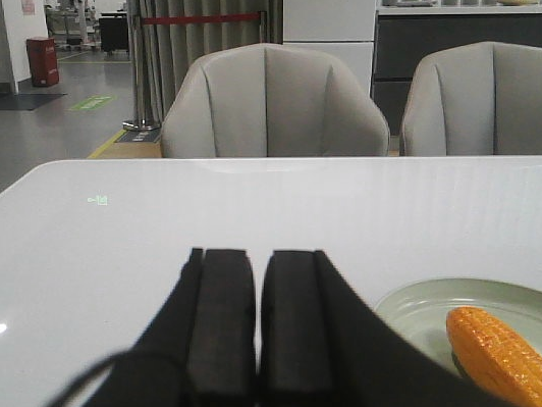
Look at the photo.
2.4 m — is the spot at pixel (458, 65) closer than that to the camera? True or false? True
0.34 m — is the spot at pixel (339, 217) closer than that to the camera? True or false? False
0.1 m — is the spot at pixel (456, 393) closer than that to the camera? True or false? True
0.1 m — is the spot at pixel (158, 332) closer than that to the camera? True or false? True
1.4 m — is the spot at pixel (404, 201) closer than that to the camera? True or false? True
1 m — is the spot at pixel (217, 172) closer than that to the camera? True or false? True
